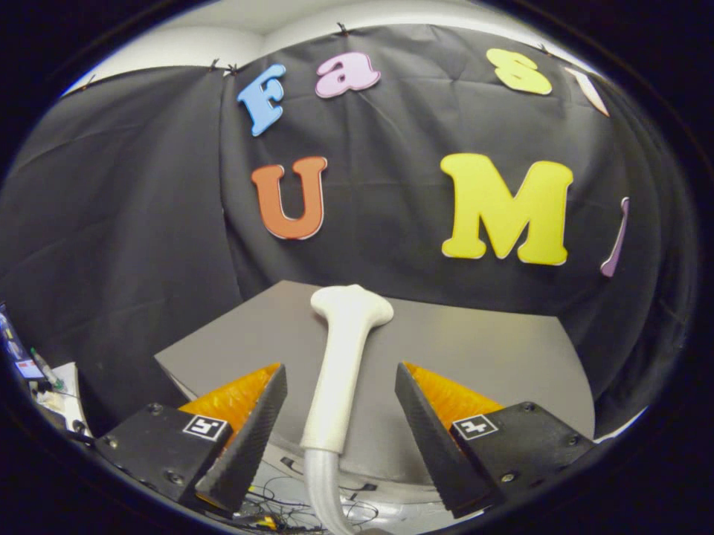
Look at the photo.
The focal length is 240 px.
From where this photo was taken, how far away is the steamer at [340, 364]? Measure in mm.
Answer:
From the viewpoint of this photo, the steamer at [340, 364] is 199 mm away.
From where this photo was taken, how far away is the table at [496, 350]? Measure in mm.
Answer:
From the viewpoint of this photo, the table at [496, 350] is 256 mm away.
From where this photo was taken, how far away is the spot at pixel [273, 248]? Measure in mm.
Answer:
From the viewpoint of this photo, the spot at pixel [273, 248] is 803 mm away.
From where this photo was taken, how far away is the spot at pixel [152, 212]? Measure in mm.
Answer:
From the viewpoint of this photo, the spot at pixel [152, 212] is 542 mm away.
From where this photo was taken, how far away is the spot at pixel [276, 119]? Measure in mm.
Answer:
From the viewpoint of this photo, the spot at pixel [276, 119] is 637 mm away.
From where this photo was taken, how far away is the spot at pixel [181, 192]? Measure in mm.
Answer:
From the viewpoint of this photo, the spot at pixel [181, 192] is 627 mm away.
